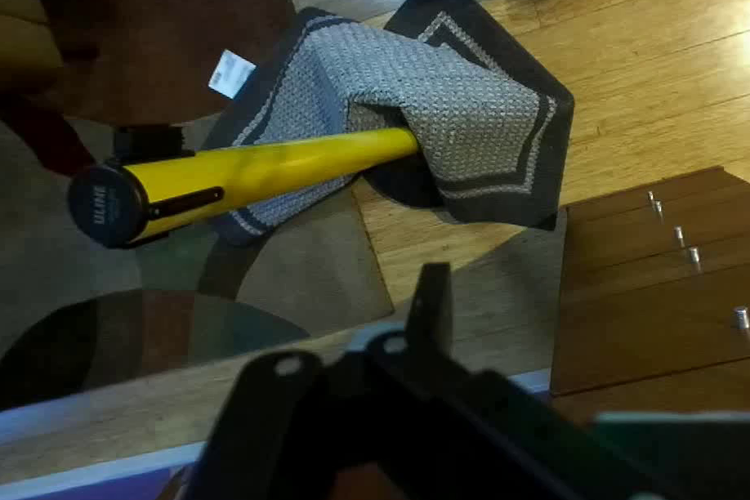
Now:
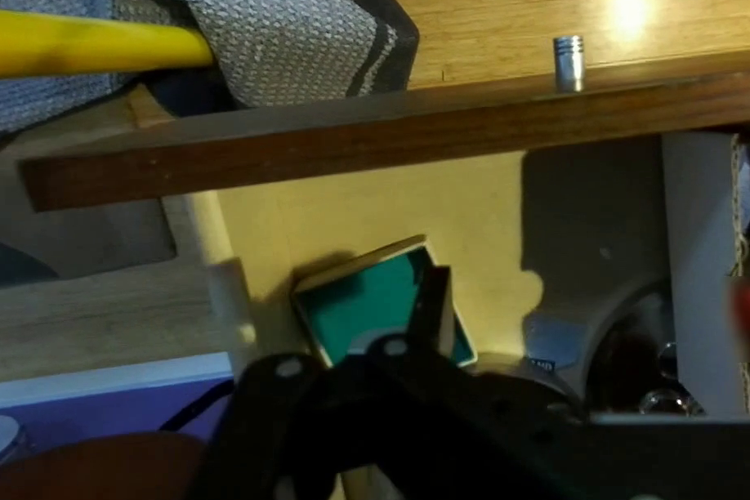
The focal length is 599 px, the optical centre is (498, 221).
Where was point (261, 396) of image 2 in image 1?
on the gripper
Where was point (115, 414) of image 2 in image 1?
hidden
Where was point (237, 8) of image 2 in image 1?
[435, 105]
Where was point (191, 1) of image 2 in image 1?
[403, 106]
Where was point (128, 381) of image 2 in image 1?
hidden
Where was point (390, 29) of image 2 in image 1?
[550, 99]
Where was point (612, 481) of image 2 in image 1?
on the gripper
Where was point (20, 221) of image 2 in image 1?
[282, 294]
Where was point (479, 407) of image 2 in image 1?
on the gripper
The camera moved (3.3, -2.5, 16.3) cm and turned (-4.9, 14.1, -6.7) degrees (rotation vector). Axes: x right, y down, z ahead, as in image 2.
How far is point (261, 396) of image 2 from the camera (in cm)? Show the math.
Match in image 1: it moves with the camera, so can't triangulate
Estimated depth ~ 10.1 cm
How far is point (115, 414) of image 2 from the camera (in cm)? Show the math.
Match in image 1: hidden, so can't triangulate
Estimated depth ~ 125.2 cm
